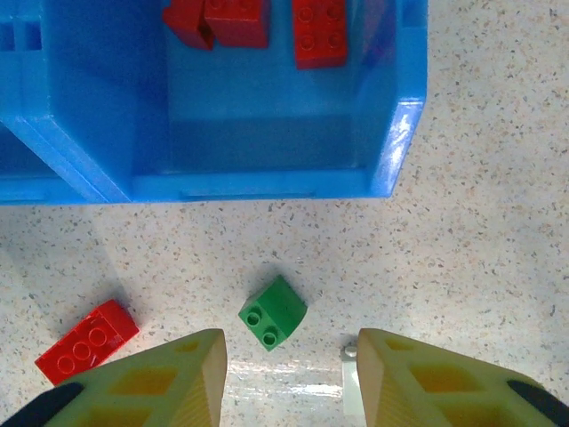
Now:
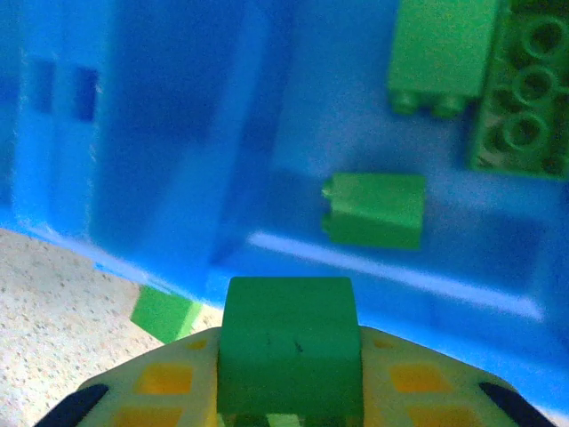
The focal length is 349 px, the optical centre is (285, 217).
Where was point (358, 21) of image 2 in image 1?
out of view
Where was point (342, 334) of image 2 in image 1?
moved
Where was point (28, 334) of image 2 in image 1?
out of view
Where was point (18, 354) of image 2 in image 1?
out of view
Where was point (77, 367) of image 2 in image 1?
out of view
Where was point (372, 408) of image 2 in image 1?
on the gripper
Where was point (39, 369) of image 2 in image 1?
out of view
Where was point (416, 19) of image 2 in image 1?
out of view
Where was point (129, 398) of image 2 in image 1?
on the gripper
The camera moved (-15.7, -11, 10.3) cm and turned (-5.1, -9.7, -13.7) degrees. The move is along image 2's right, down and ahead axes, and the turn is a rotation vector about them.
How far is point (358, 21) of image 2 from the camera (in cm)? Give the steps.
Same point in image 1: out of view, so can't triangulate
Depth by eye ≈ 15.4 cm
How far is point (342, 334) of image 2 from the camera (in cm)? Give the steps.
Same point in image 1: it moved, so can't triangulate
Depth by eye ≈ 7.6 cm
